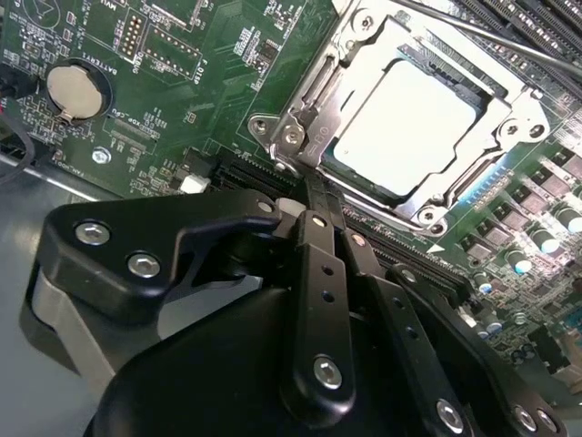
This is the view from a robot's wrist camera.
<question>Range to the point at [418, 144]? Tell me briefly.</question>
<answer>13.9 centimetres, roughly.</answer>
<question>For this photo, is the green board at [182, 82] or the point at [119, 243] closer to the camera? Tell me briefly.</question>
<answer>Looks like the point at [119, 243].</answer>
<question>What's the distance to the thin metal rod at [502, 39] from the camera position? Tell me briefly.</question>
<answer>12.3 centimetres, roughly.</answer>
